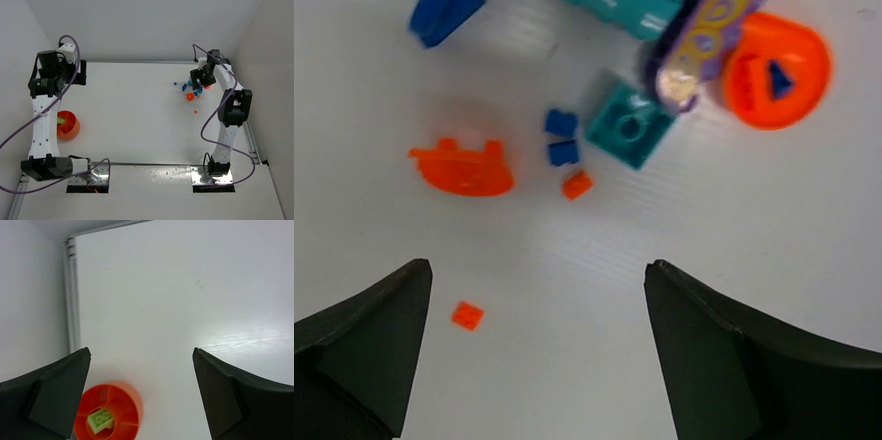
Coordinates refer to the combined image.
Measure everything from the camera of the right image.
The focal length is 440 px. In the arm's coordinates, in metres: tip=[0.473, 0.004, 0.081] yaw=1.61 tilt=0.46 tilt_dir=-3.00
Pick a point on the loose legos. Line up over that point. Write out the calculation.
Loose legos: at (629, 126)
Where the gripper would land: (547, 174)
Offset right in the image ≈ 0.040 m
Offset up in the image ≈ 0.030 m
Image right, in the arm's axes = (cos(yaw), sin(yaw)) = (cos(1.61), sin(1.61)) = (-0.039, 0.999)
Image up, in the arm's axes = (-sin(yaw), cos(yaw)) = (-0.999, -0.039)
Move = offset right × image right + offset up × image up = 0.040 × (-0.039, 0.999) + 0.030 × (-0.999, -0.039) = (-0.032, 0.039) m
New position = tip + move = (0.473, 0.004) + (-0.032, 0.039) = (0.441, 0.043) m
Distance to move = √((-0.032)² + 0.039²) = 0.050 m
Lined up before moving (within 0.02 m)? 0.050 ≥ 0.02, so no
